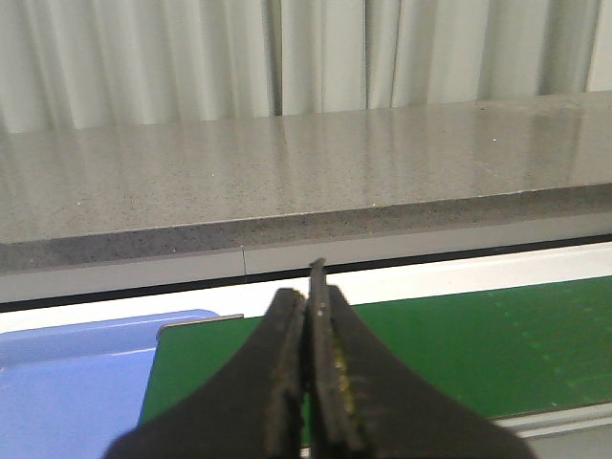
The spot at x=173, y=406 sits 3 inches from the camera.
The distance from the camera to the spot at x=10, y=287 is 23 inches.
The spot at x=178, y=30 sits 43 inches from the camera.
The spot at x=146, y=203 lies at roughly 26 inches from the camera.
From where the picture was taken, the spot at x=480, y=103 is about 47 inches away.
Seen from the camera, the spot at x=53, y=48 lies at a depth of 41 inches.
